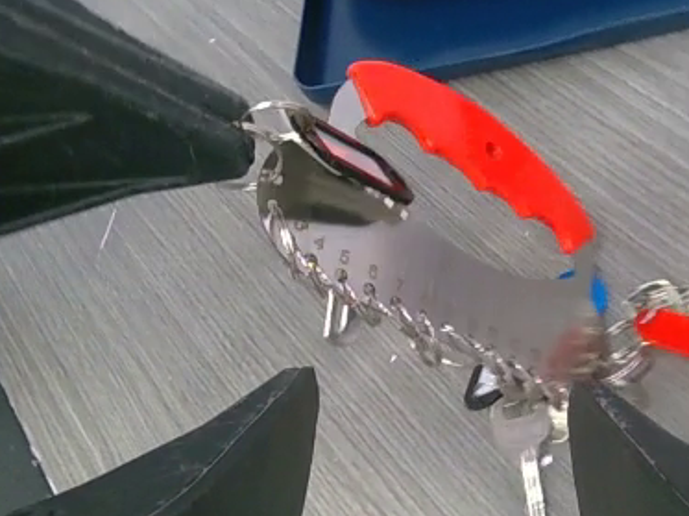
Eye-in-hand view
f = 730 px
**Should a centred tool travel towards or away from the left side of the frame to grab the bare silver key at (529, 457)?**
Away from.

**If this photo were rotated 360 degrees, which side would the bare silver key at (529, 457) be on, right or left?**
Right.

